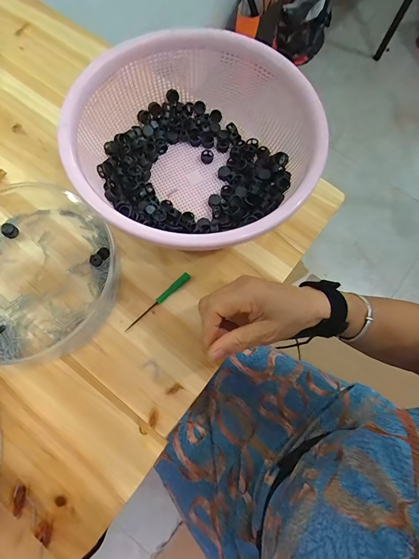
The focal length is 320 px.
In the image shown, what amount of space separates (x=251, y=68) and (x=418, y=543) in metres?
0.465

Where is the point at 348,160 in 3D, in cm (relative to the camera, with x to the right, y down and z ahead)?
(58.9, -50.4, 133.8)

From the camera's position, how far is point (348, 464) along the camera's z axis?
283 millimetres

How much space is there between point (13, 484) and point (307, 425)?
1.335 feet

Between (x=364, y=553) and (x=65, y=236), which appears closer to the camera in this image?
(x=364, y=553)

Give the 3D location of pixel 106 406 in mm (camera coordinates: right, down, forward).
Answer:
(-112, 138, 342)

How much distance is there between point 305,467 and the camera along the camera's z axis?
1.309ft

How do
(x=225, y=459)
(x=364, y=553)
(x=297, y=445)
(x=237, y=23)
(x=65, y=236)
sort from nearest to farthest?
(x=364, y=553) < (x=65, y=236) < (x=297, y=445) < (x=225, y=459) < (x=237, y=23)

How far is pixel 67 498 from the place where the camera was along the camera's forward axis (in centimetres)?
31.6

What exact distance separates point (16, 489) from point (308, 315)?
1.116 ft

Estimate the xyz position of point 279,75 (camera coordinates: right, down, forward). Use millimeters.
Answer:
(84, -243, 375)

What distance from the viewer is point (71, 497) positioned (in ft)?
1.039

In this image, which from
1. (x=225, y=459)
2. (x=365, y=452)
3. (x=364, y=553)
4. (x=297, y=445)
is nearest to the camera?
(x=364, y=553)

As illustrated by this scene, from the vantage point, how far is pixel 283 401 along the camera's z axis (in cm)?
55.5

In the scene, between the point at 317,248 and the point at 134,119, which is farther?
the point at 317,248

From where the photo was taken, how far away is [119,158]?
40.6 cm

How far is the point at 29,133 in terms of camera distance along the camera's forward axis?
0.447 m

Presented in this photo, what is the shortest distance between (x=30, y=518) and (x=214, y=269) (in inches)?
12.60

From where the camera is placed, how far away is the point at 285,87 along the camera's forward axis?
14.84 inches

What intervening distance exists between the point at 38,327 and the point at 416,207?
1.446 metres

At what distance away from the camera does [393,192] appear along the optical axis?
4.283ft

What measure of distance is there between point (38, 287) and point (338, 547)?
375 millimetres

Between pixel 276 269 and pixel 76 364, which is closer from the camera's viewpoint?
pixel 76 364
